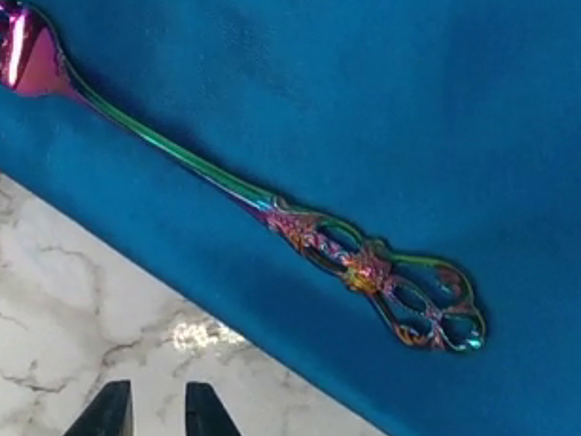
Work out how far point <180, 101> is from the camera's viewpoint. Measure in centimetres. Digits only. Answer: 20.6
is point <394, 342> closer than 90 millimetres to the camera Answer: no
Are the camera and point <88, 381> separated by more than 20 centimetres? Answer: yes
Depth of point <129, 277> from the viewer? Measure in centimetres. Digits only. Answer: 23.2
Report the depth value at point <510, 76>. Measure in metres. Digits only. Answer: 0.178
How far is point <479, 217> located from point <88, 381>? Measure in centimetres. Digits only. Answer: 14.4
